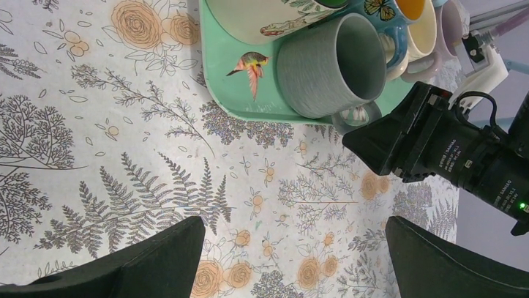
If a scanner read the photo column by column starting from the left, which would it reach first: the handle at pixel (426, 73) or the grey mug at pixel (331, 61)?
the grey mug
If a second camera were placed far out along the first camera's view direction, facing back at it, which object would it see as closer, the blue mug at pixel (387, 16) or the handle?
the handle
If this image were split down the middle into two tiles, which tile would hold the blue mug at pixel (387, 16), right or left?
right
Is the x-value of the grey mug at pixel (331, 61) larger than that of the handle in the image?
no
